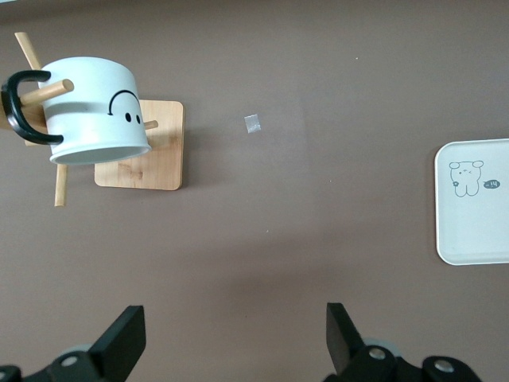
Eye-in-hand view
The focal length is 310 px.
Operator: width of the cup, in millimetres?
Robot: Measured across, the cup comes to 110mm.
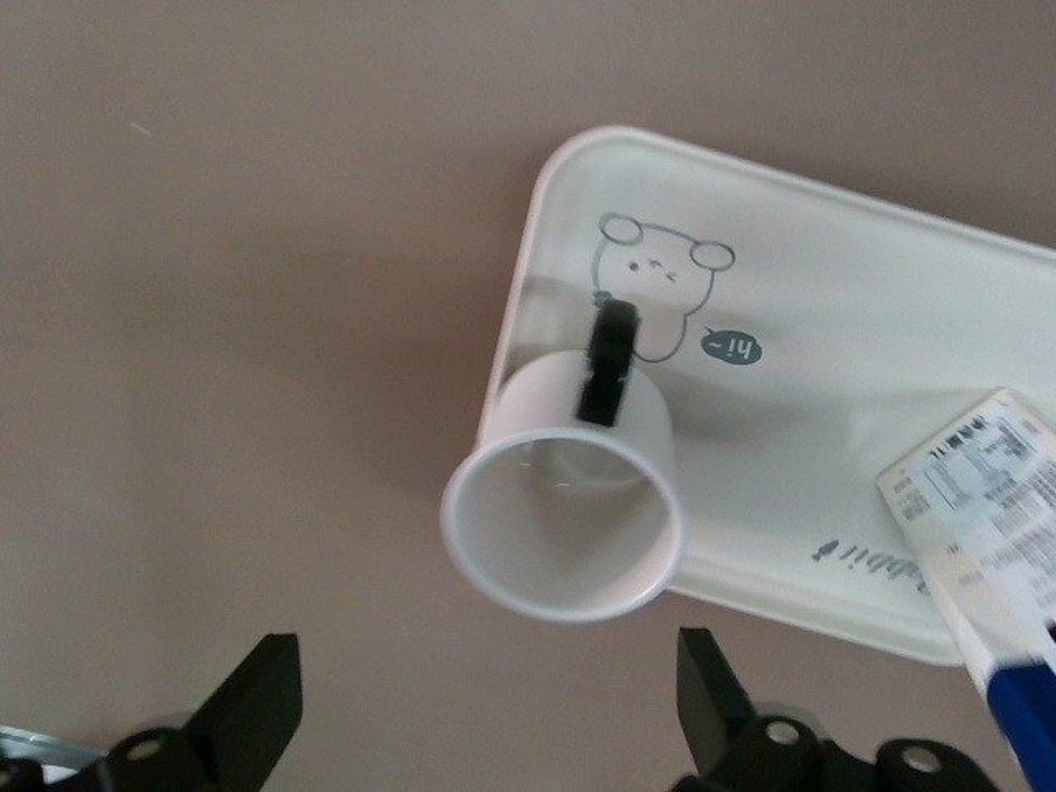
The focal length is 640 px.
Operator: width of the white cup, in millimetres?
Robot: Measured across, the white cup comes to 87mm.
